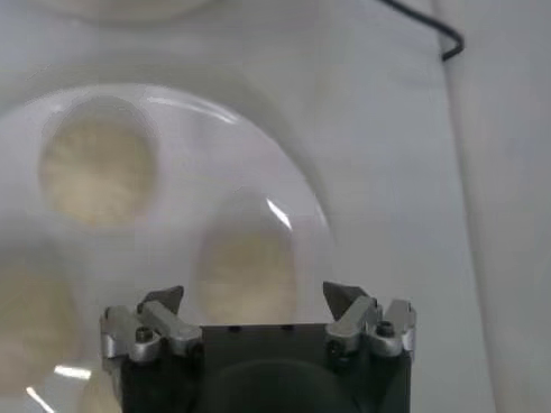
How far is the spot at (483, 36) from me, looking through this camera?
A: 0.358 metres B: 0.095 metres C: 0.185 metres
A: 0.358 metres
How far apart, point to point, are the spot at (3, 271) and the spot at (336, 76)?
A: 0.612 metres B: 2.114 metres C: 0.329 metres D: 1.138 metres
C: 0.329 metres
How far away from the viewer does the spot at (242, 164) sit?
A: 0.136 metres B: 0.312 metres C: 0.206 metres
B: 0.312 metres
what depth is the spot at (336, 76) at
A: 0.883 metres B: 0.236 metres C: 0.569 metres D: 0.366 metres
D: 0.366 metres
